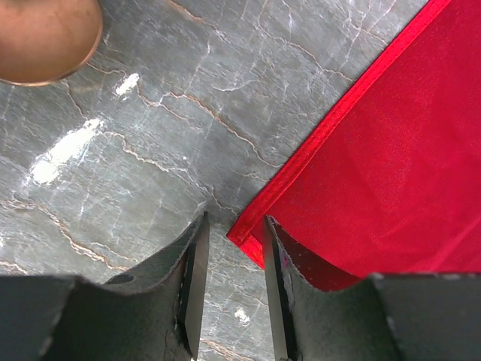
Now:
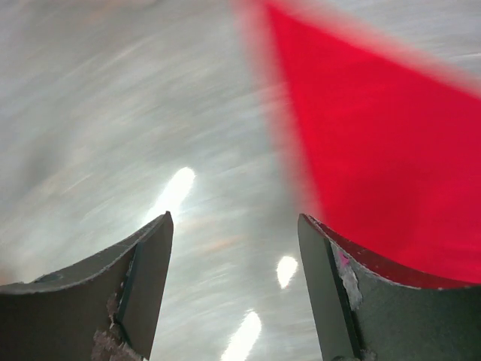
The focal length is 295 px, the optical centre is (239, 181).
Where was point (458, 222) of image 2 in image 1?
out of view
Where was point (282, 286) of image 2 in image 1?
out of view
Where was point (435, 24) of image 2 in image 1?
out of view
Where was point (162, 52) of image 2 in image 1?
out of view
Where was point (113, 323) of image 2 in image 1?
on the gripper
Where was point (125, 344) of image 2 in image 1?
on the gripper
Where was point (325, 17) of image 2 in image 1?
out of view
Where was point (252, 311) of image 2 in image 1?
out of view
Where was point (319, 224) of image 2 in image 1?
on the gripper
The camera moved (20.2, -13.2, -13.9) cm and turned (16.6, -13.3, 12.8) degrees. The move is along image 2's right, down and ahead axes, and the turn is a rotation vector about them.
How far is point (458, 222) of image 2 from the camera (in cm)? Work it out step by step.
Same point in image 1: out of view, so can't triangulate
Estimated depth ≈ 26.6 cm
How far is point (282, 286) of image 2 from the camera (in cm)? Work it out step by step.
Same point in image 1: out of view, so can't triangulate
Estimated depth ≈ 27.2 cm
